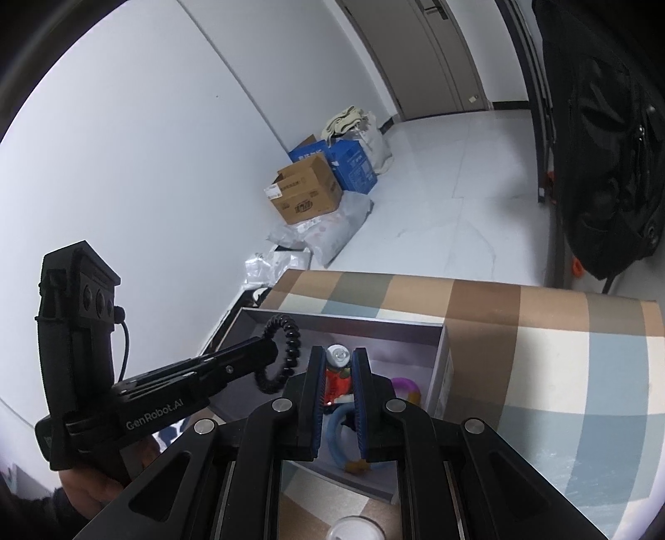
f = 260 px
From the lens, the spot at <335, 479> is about 4.0 inches away.
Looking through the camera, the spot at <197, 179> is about 33.1 inches away.
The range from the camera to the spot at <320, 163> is 38.6 inches.
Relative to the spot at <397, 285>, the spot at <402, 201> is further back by 33.9 inches.
